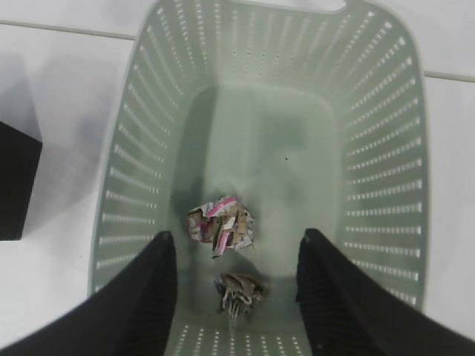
Is the gap between the fingertips and the pale green basket at (x=378, y=148) smaller than 9.6 inches? Yes or no?
=> Yes.
